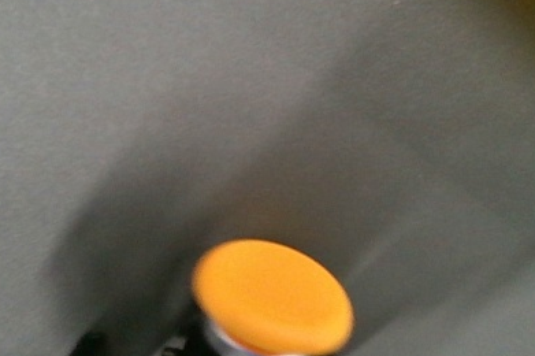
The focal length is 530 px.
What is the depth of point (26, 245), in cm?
13.6
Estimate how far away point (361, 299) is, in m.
0.156
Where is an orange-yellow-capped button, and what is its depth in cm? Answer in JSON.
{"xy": [272, 299], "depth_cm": 12.4}
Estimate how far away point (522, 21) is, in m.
0.132
